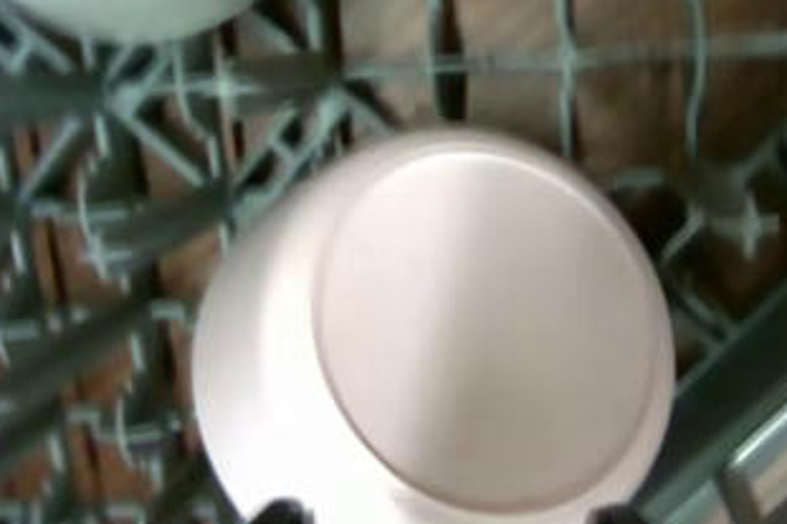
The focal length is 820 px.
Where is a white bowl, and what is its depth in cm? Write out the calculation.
Pixel: (436, 345)
Opposite edges: (239, 505), (628, 232)
Span in pixels = sqrt((628 - 239)^2 + (505 - 232)^2) = 475 px
True span ≈ 11.5 cm
Distance from the camera = focal length * true span / span in pixels = 820 * 11.5 / 475 = 19.9 cm
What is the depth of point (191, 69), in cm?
24.9
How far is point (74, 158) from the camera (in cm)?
27.3
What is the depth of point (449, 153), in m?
0.19
